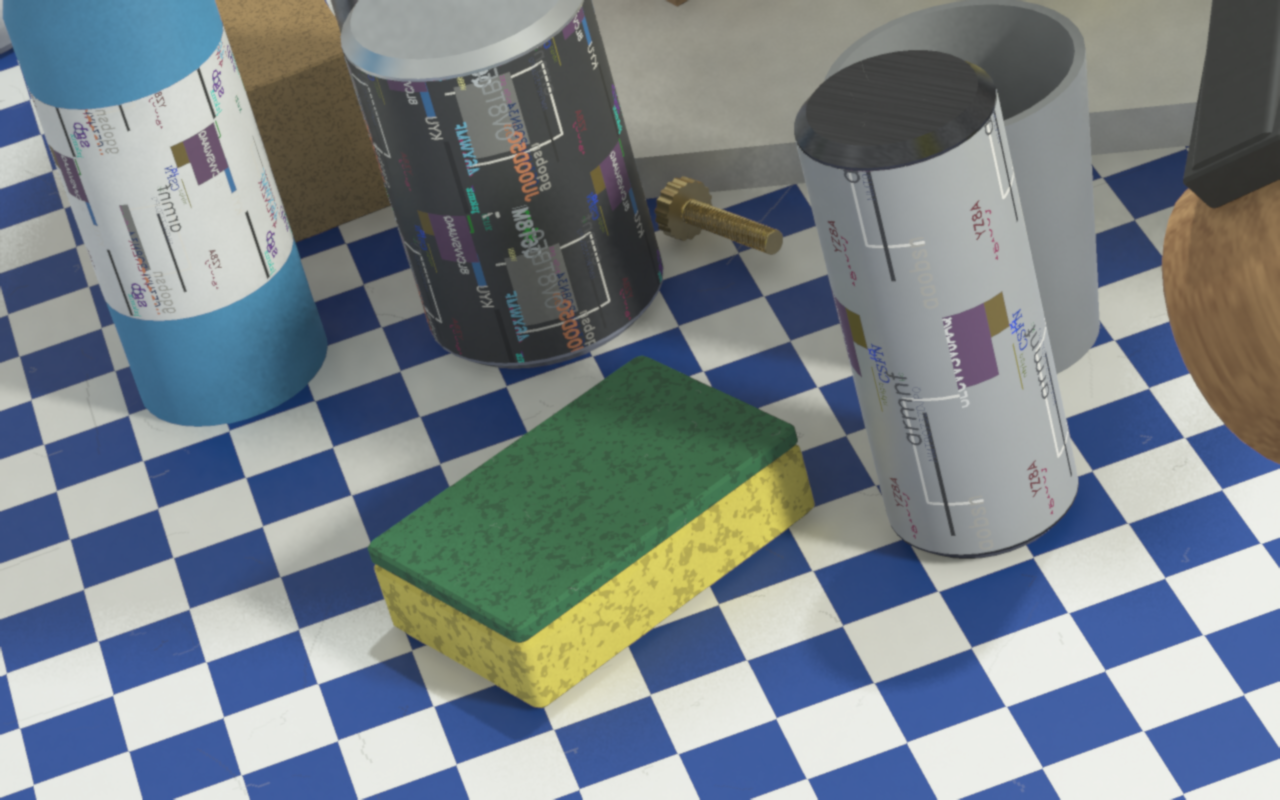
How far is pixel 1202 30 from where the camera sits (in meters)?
1.285

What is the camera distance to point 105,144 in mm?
1203

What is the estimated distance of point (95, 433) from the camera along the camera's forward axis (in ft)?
4.173

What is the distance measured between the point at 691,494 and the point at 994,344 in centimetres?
9.8

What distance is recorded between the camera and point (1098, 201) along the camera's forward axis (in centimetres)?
124.9

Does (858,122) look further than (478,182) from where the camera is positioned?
No

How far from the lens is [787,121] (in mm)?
1298

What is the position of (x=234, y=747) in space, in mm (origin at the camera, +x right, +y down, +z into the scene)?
(-110, 94, 1128)

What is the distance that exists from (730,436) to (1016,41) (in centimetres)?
14.3

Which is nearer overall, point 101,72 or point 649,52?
point 101,72

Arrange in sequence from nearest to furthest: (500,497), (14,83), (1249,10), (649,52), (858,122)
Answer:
(1249,10), (858,122), (500,497), (649,52), (14,83)

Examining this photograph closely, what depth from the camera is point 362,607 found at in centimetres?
116.7

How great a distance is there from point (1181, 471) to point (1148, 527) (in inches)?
0.98

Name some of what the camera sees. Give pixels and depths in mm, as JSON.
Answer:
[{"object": "can", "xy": [506, 173], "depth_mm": 1202}]

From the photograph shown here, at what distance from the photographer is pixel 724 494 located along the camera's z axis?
1128mm

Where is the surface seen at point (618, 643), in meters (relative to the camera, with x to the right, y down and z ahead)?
(-0.006, 0.066, 1.119)

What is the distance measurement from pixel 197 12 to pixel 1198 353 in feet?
2.170

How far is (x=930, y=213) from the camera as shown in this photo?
1053 mm
